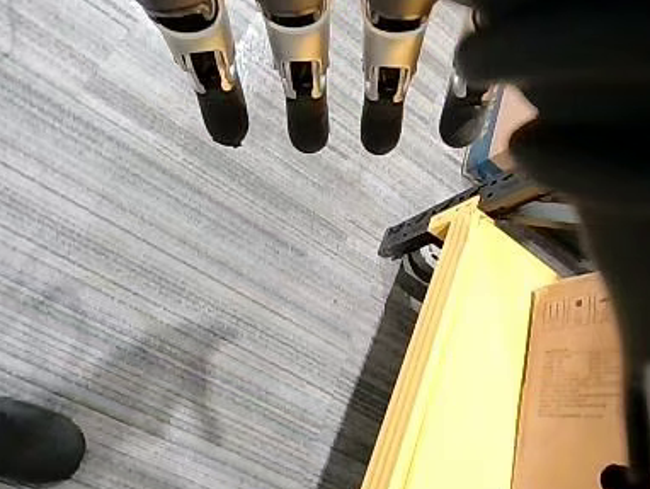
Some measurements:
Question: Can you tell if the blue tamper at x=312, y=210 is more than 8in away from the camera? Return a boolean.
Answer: not in the image

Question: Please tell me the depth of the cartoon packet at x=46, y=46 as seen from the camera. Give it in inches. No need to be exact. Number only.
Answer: no cartoon packet in view

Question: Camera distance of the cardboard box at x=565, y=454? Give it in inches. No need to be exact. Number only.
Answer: 20

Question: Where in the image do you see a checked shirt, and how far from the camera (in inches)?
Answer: no checked shirt in view

